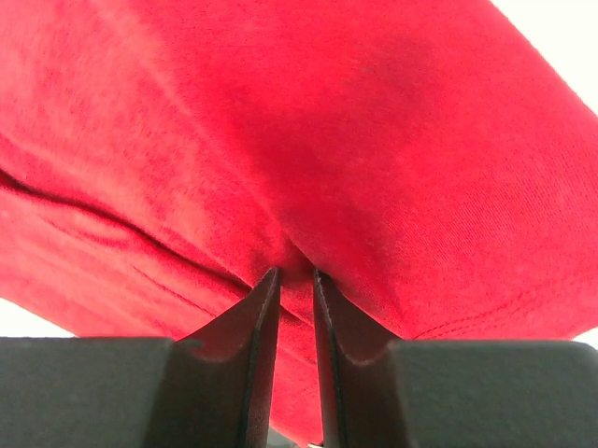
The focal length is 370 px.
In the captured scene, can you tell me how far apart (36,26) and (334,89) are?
9.2cm

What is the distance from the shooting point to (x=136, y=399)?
0.108 ft

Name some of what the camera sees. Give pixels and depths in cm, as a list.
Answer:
- cloth (327, 122): 10.6 cm

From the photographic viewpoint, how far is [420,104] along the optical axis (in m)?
0.098

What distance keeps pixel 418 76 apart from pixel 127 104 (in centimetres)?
8.9

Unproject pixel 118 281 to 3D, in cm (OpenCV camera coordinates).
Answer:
(-8.7, 2.5, 17.5)

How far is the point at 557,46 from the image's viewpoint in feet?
0.279

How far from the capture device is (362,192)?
11.6 cm

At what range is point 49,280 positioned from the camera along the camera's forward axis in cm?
19.0

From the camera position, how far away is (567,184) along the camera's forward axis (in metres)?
0.098

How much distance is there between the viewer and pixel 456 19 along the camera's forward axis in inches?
3.37

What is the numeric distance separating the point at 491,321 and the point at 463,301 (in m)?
0.013

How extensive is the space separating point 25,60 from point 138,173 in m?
0.048

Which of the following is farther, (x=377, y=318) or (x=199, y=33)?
(x=377, y=318)

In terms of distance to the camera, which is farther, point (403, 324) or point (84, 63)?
point (403, 324)

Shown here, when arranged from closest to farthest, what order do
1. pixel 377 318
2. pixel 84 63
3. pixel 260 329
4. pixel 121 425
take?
pixel 121 425, pixel 260 329, pixel 84 63, pixel 377 318

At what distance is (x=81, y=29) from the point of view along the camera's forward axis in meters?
0.108

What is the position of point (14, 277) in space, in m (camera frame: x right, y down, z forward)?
(-0.153, 0.027, 0.195)
